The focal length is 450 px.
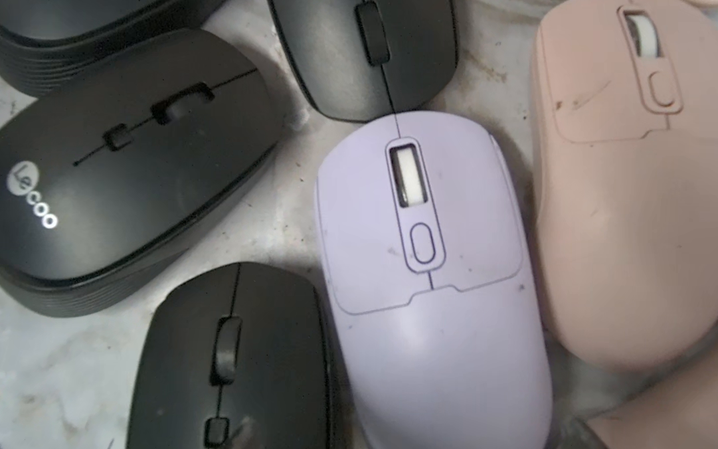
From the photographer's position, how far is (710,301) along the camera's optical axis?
0.366 ft

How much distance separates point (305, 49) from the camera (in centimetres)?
13.9

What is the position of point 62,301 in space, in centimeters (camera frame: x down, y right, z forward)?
(2.0, -8.4, 14.3)

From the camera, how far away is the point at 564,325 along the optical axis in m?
0.127

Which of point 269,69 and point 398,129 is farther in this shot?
point 269,69

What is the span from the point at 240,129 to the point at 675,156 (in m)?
0.124

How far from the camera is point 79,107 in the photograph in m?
0.139

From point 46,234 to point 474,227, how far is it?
11.7cm

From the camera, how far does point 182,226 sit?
140 millimetres

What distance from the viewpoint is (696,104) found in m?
0.110

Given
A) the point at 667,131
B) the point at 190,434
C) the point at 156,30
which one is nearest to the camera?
the point at 667,131

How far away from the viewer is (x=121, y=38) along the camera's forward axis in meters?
0.148

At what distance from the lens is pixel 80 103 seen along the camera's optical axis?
0.457 ft

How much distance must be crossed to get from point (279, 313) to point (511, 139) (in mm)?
93

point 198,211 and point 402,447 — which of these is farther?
point 198,211

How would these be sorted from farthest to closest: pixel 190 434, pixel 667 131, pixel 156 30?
1. pixel 156 30
2. pixel 190 434
3. pixel 667 131

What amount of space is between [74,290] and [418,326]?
0.097 metres

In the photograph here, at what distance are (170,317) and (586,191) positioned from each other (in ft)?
0.403

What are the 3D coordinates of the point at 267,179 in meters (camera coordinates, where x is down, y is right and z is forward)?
(-0.015, -0.031, 0.159)

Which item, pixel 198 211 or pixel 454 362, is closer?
pixel 454 362

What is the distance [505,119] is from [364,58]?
5.3 cm

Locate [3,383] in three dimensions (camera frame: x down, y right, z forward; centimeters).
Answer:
(4.8, -11.5, 16.6)

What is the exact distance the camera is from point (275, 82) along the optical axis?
16.1 cm
